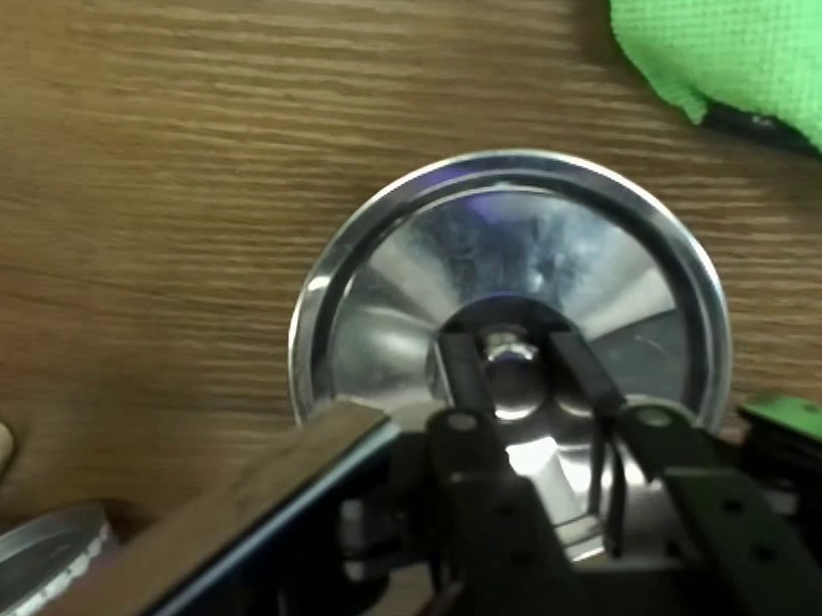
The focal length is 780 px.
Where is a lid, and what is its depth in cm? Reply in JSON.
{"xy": [514, 222], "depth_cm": 17.5}
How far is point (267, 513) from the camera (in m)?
0.10
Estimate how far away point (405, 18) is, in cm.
18.4
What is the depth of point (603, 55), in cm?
18.2
